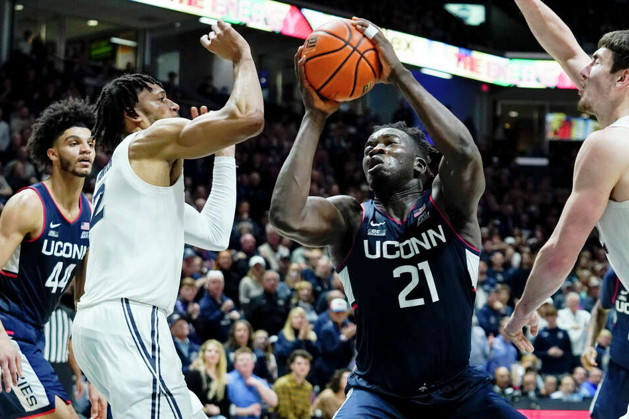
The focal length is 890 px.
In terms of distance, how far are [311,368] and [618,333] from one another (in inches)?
167

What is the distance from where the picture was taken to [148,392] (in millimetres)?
3526

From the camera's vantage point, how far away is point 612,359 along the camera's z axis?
637 cm

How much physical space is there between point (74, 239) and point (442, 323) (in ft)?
7.38

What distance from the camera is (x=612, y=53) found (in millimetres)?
3572

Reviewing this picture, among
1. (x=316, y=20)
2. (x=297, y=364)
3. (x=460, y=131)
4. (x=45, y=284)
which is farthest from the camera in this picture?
(x=316, y=20)

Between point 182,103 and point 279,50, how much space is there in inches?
198

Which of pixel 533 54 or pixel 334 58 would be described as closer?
pixel 334 58

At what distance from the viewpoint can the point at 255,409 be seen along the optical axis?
8.67 metres

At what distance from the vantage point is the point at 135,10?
64.9 ft

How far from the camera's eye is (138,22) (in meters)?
20.7

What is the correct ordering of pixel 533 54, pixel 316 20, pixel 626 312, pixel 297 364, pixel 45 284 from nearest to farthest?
pixel 45 284, pixel 626 312, pixel 297 364, pixel 316 20, pixel 533 54

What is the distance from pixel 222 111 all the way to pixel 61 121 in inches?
67.9

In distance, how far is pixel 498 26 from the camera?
24843 mm

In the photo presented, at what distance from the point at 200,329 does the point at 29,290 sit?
483 centimetres

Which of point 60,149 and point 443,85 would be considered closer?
point 60,149

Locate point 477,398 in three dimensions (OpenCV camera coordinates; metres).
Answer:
(0.67, 0.78, 3.67)

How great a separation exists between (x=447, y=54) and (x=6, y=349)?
18.5 meters

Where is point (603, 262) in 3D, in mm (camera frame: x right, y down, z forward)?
(5494, 1016, 16818)

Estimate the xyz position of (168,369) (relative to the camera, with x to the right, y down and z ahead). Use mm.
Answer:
(-586, 645, 3611)

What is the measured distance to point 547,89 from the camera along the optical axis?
26.6 m

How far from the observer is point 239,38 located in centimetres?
388

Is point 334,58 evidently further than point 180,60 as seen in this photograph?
No
